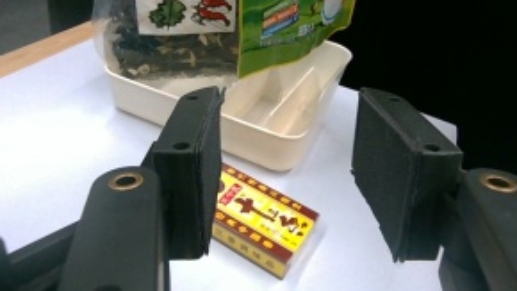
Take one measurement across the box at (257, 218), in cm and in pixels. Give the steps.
Physical size ≈ 6.0 cm
Edge pixels: (239, 253), (273, 190)
Apparent size = √((273 − 239)² + (253 − 190)²) = 72 px
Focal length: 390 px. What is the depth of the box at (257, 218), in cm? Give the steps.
Distance = focal length × physical size ÷ apparent size = 390 × 6.0 ÷ 72 = 32.5 cm
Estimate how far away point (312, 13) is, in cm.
30.2
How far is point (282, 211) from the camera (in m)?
0.31
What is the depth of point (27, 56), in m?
0.49
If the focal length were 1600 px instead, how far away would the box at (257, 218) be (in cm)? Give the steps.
Distance = focal length × physical size ÷ apparent size = 1600 × 6.0 ÷ 72 = 133.3 cm
